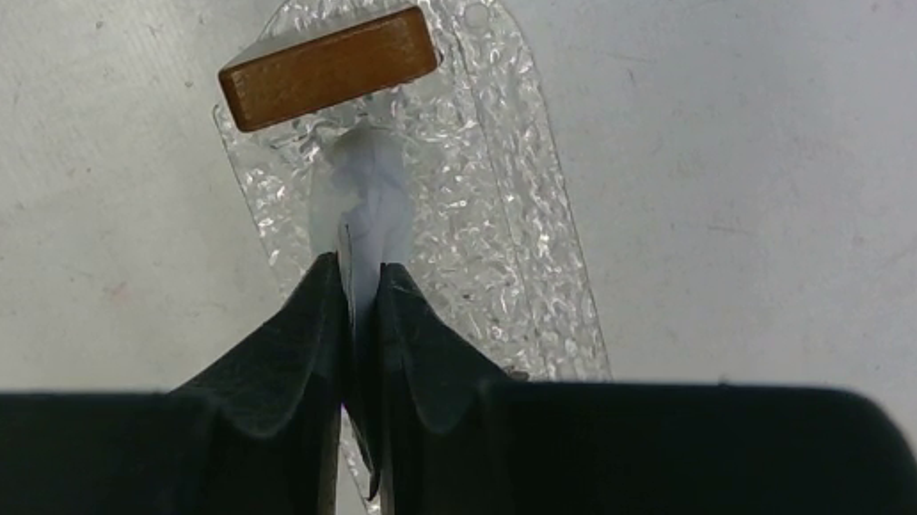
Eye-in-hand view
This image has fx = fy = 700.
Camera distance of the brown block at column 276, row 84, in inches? 8 inches
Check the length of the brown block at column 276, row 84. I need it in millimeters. 58 millimeters
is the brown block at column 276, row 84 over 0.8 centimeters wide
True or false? true
